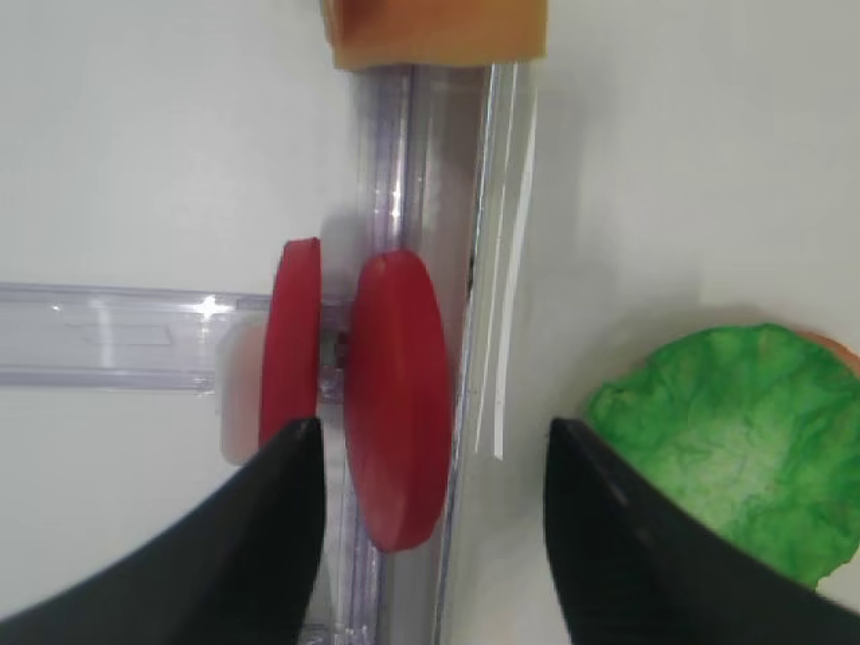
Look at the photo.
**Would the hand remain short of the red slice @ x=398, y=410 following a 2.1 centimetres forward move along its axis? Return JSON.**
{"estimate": true}

